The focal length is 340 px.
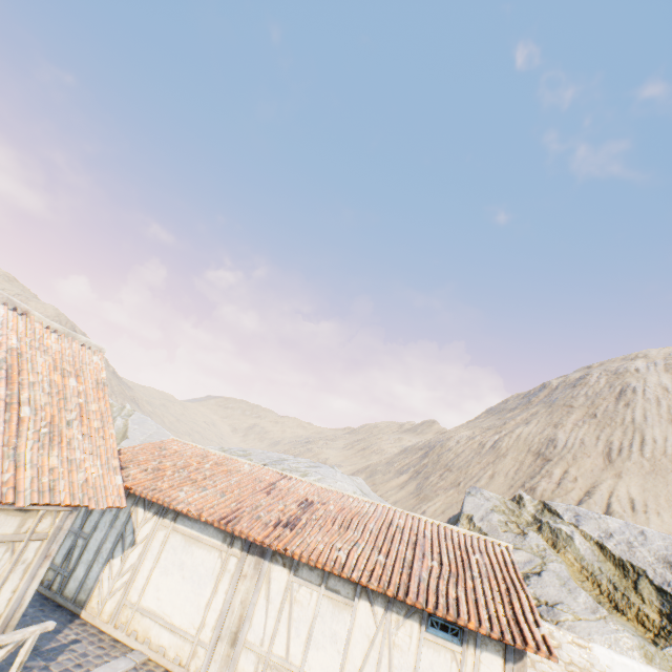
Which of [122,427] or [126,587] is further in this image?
[122,427]

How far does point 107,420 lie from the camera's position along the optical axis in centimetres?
782

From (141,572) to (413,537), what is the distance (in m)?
7.03

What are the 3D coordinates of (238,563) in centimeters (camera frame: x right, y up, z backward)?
(-234, -548, -809)

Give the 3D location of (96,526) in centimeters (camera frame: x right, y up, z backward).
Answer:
(-662, -526, -927)

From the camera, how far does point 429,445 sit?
6806 centimetres

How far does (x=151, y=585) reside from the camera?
830 cm

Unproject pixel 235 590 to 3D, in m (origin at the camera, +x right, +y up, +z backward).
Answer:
(-2.36, -5.99, -7.91)

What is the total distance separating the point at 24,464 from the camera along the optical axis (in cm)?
543

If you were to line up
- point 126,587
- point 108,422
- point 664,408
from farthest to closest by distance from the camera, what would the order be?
point 664,408, point 126,587, point 108,422

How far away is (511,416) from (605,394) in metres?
15.7

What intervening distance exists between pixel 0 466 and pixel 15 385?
162 cm

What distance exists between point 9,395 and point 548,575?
16.7 meters

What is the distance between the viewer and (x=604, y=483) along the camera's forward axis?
34781 mm

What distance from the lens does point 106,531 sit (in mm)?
9125

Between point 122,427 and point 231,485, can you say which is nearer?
point 231,485

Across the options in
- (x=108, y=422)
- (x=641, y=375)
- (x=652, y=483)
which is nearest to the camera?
(x=108, y=422)

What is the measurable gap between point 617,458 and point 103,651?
49.3 metres

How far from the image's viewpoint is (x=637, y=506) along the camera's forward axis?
30.5 meters

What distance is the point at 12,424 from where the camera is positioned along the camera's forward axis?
220 inches

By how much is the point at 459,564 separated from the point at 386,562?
194 cm

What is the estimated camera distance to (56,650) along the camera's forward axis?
22.7 feet
